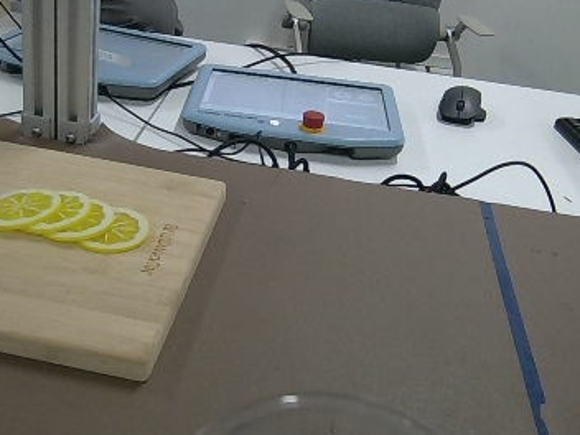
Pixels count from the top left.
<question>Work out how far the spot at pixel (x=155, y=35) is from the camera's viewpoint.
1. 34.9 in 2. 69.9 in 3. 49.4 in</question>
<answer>3.</answer>
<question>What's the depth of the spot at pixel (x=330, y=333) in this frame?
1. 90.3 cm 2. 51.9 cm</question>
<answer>2.</answer>
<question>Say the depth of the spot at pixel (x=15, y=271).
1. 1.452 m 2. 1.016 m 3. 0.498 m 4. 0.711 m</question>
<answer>3.</answer>
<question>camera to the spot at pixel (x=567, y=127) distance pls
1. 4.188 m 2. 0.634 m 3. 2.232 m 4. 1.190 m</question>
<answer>4.</answer>
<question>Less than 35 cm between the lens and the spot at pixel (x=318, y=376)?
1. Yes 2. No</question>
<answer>2.</answer>
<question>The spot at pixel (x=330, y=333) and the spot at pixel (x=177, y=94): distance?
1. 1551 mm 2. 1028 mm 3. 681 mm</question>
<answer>3.</answer>
